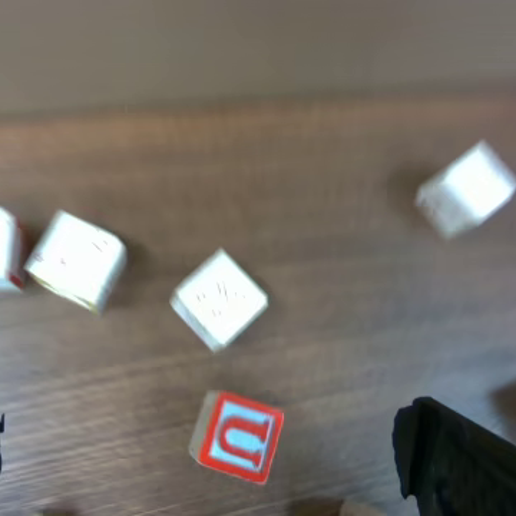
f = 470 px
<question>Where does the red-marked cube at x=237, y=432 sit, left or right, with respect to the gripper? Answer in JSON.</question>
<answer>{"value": "right"}</answer>
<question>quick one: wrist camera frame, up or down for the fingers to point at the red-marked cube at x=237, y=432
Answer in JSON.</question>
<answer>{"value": "down"}</answer>
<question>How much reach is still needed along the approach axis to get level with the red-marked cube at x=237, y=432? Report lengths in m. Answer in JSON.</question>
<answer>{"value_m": 0.069}</answer>
